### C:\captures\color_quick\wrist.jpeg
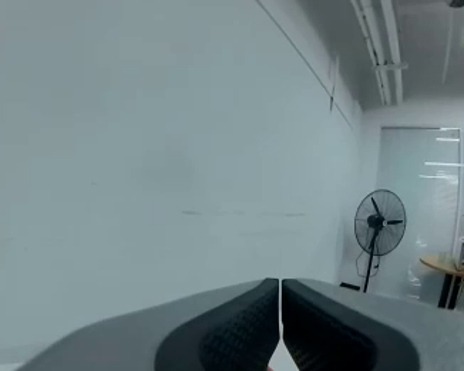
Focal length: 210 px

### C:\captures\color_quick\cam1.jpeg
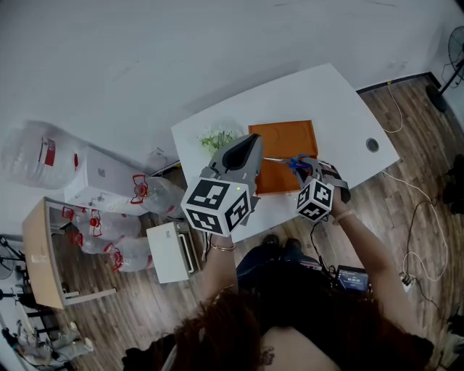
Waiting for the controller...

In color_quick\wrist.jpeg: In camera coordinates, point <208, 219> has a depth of 34.3in.
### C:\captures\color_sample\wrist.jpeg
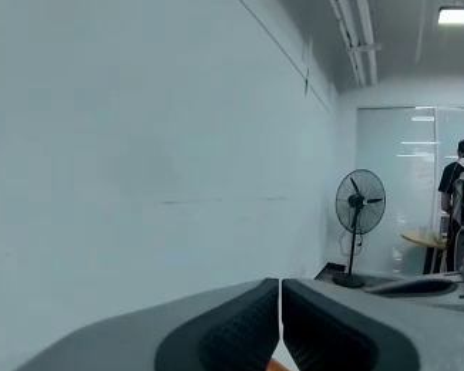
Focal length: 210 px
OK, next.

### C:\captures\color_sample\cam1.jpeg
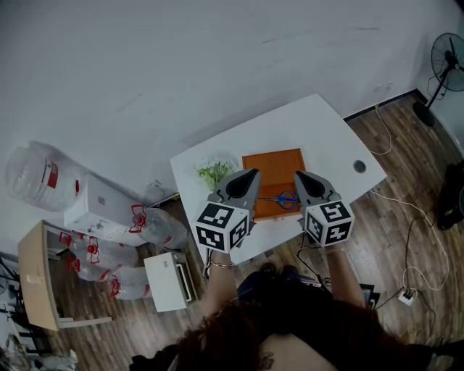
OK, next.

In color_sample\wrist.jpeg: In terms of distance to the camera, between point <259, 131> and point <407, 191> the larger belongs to point <407, 191>.
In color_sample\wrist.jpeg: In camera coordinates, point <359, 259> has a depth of 100.3in.
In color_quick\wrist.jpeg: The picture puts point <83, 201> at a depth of 21.7in.
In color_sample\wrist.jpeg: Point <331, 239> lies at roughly 107.4in from the camera.
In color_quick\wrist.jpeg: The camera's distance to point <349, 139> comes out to 87.6in.
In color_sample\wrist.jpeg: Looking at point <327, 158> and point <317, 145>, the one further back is point <327, 158>.
